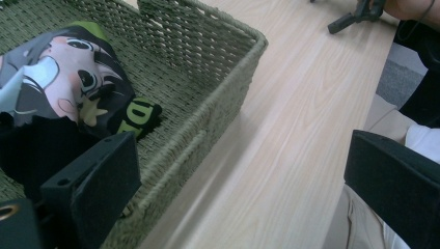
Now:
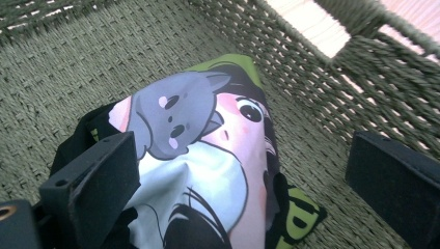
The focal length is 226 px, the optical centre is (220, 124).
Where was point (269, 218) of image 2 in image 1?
[112, 110]
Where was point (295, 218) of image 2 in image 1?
[134, 110]
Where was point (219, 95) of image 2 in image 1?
[55, 38]
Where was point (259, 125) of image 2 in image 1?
[86, 51]
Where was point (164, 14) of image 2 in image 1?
[44, 12]
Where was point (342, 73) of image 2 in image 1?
[149, 17]
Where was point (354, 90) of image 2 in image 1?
[159, 27]
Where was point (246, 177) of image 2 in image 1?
[60, 67]
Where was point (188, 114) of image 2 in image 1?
[36, 51]
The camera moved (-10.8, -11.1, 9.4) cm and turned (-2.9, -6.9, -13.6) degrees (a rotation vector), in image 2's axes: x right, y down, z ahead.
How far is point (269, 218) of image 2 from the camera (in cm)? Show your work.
Match in image 1: (112, 110)
Lens distortion: small
With the camera's turn undone = (112, 110) rotated by (2.9, 6.9, 13.6) degrees = (150, 79)
Shift in y = 79 - 218 = -139 px
Pixels from centre = 79 - 124 = -45 px
Depth = (focal length * move down - pixels from centre * move ahead) / shift = (226 * (-11.1) - (-45) * 9.4) / (-139) = (-2508.6 - (-423)) / (-139) = -2085.6 / (-139) = 15.0 cm
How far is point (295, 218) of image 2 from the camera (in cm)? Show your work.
Match in image 1: (134, 110)
Lens distortion: small
With the camera's turn undone = (134, 110) rotated by (2.9, 6.9, 13.6) degrees = (170, 83)
Shift in y = 83 - 218 = -135 px
Pixels from centre = 83 - 124 = -41 px
Depth = (focal length * move down - pixels from centre * move ahead) / shift = (226 * (-11.1) - (-41) * 9.4) / (-135) = (-2508.6 - (-385.4)) / (-135) = -2123.2 / (-135) = 15.7 cm
